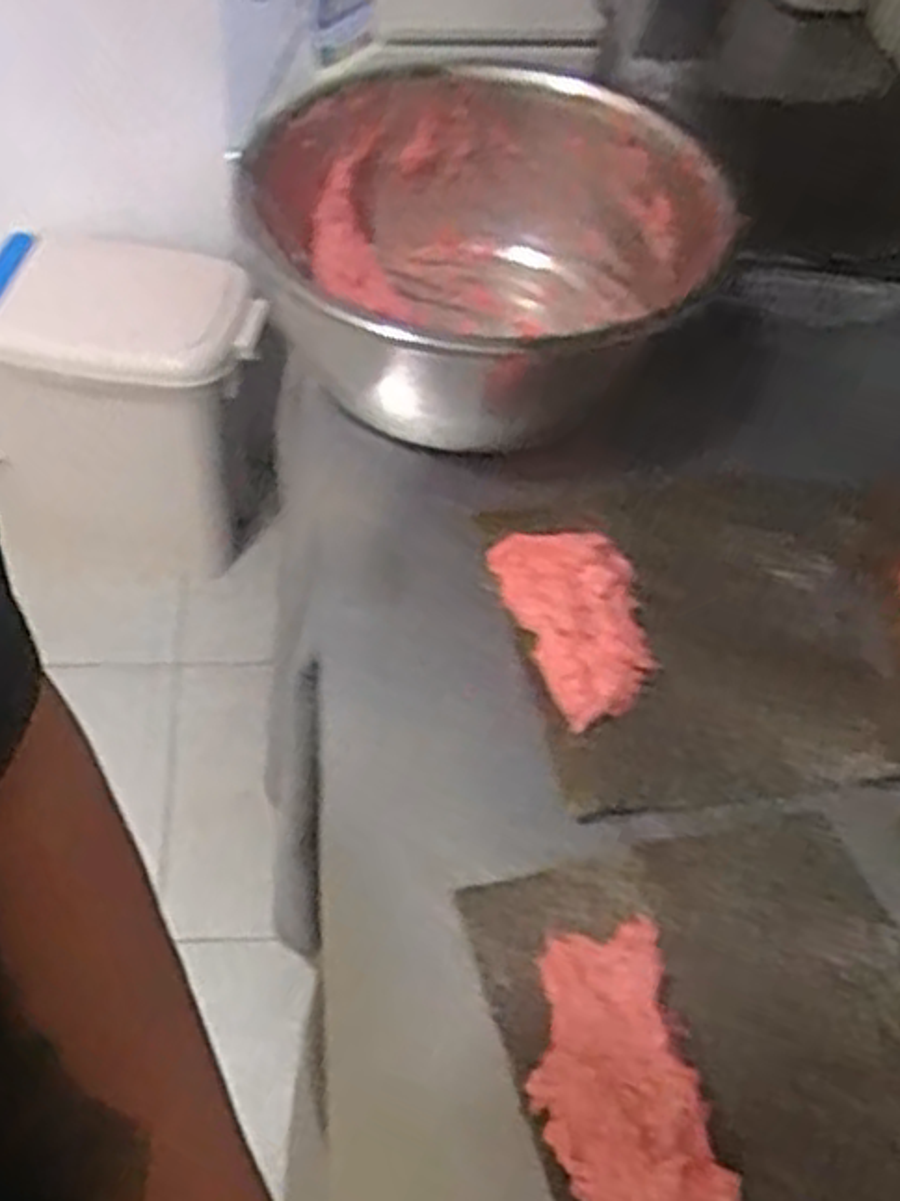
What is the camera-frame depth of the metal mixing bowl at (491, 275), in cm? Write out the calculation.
Opposite edges: (236, 223), (739, 223)
Real span across the line of sight ≈ 31.2 cm
Span in pixels = 739 - 236 = 503 px
Focal length ≈ 1170 px
Depth = focal length × real span / span in pixels = 1170 × 31.2 / 503 = 72.6 cm
